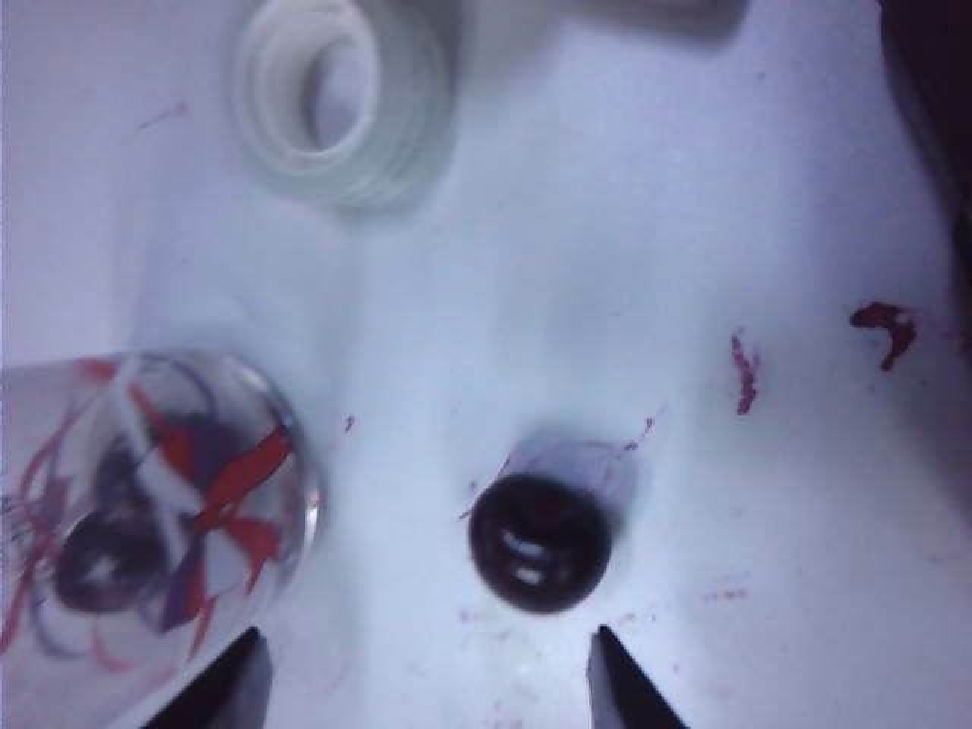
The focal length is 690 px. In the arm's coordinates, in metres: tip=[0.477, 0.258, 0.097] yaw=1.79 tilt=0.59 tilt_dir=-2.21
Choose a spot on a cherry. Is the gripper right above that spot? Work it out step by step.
Cherry: at (538, 541)
Where the gripper would land: (529, 539)
Offset right in the image ≈ 0.001 m
Offset up in the image ≈ 0.000 m
Image right, in the arm's axes = (cos(yaw), sin(yaw)) = (cos(1.79), sin(1.79)) = (-0.217, 0.976)
Image up, in the arm's axes = (-sin(yaw), cos(yaw)) = (-0.976, -0.217)
Move = offset right · image right + offset up · image up = 0.001 · (-0.217, 0.976) + 0.000 · (-0.976, -0.217) = (0.000, 0.001) m
Goal = tip + move = (0.477, 0.258) + (0.000, 0.001) = (0.477, 0.259) m
Length of the move = √(0.000² + 0.001²) = 0.001 m
Lined up (within 0.02 m)? 0.001 < 0.02, so yes
